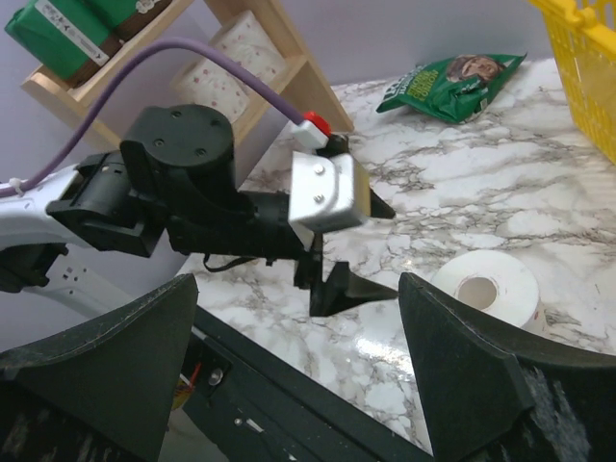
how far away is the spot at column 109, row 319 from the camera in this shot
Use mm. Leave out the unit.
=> 97
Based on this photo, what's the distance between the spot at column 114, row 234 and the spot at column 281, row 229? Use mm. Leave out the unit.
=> 130
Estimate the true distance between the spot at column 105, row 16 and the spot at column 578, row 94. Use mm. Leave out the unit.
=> 702
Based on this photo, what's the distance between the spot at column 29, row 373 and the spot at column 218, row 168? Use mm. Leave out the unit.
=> 192
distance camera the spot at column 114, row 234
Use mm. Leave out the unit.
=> 292
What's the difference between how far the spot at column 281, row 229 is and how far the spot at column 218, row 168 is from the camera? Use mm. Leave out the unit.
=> 57
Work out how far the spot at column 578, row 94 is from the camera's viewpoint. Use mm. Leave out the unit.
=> 495
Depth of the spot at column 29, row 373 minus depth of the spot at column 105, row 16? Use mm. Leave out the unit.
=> -526
